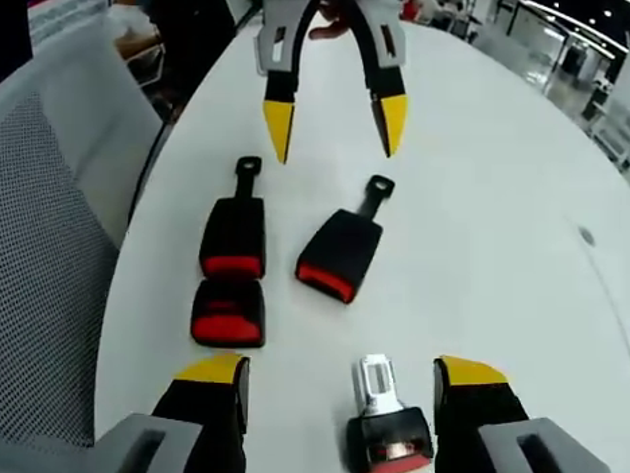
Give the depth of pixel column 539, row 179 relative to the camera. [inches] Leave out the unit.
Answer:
14.6
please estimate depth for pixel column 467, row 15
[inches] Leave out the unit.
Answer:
120.1
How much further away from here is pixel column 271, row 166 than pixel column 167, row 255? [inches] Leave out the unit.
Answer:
3.2
